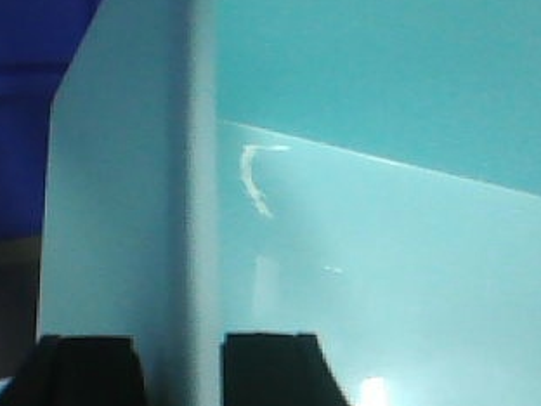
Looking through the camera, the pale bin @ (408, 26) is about 244 millimeters away.
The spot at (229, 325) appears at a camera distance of 217 millimeters.
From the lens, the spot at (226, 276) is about 224 millimeters away.
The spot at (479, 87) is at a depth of 268 millimeters.
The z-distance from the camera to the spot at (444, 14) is 244 millimeters.
